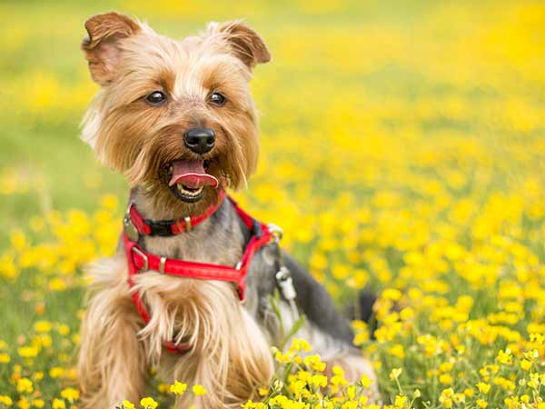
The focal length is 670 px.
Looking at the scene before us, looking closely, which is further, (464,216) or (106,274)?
(464,216)

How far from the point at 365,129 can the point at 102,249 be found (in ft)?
17.9

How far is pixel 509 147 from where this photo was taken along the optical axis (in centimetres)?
916

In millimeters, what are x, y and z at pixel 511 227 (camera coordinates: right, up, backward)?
(2041, -197, -5713)

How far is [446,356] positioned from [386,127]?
23.0 feet

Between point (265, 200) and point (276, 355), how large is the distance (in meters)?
3.53

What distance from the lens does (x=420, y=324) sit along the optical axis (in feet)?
13.9

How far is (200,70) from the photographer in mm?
3349

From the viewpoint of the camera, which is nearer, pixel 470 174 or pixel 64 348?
pixel 64 348

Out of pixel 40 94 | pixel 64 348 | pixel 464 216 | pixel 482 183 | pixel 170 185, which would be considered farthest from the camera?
pixel 40 94

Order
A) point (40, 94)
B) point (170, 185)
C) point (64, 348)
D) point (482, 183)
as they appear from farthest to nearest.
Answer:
point (40, 94), point (482, 183), point (64, 348), point (170, 185)

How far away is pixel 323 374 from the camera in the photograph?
146 inches

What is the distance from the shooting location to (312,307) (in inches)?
155

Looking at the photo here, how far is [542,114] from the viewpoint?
36.3ft

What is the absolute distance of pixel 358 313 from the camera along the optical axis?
15.0 ft

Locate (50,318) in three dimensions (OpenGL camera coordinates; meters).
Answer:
(-1.52, -0.78, -4.60)

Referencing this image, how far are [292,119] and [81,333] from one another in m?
7.39

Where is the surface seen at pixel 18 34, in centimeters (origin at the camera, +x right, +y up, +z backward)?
(-638, 428, -1686)

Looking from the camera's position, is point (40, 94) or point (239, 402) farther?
point (40, 94)

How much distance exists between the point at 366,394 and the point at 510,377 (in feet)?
2.44

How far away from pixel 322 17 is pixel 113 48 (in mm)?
22032

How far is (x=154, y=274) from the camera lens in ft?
10.8

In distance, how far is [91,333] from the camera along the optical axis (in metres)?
3.56
